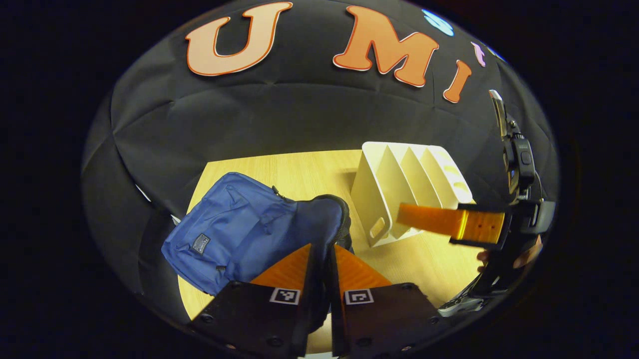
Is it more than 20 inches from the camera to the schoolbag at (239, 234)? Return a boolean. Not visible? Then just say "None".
False.
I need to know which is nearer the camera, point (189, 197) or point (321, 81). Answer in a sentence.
Point (321, 81) is nearer the lens.
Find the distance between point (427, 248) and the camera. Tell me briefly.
Estimated at 13.7 inches.
